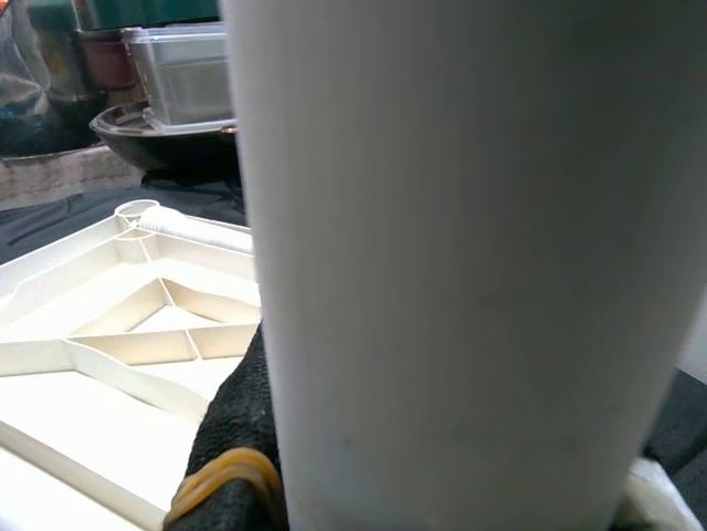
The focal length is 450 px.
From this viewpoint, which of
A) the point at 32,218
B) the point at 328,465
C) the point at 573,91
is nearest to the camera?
the point at 573,91

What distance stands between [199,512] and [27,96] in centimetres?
111.3

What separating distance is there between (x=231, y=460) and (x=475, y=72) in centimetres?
5.8

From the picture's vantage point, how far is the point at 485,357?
51 mm

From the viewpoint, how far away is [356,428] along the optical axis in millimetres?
59

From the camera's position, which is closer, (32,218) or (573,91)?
(573,91)

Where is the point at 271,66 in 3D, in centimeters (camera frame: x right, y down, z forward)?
(-0.9, -2.1, 4.8)

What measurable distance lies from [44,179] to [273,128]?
1112 mm

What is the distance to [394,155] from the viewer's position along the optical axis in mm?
45

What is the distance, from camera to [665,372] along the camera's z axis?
0.192 feet

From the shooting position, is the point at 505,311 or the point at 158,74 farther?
the point at 158,74

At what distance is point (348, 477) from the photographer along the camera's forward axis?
0.061m

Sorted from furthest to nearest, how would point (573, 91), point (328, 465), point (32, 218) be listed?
point (32, 218) > point (328, 465) > point (573, 91)

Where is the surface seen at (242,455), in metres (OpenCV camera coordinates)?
(-0.016, 0.028, 0.064)

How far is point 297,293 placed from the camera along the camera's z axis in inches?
2.22

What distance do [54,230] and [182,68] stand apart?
0.971 feet

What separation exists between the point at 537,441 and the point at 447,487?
0.043 ft

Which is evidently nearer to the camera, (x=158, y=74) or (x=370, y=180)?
(x=370, y=180)

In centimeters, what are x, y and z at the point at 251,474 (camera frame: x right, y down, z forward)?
(-1.5, 3.0, 6.2)

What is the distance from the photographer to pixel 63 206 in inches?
26.28

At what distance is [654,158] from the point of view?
0.043m

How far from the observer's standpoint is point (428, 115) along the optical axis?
4.3 centimetres
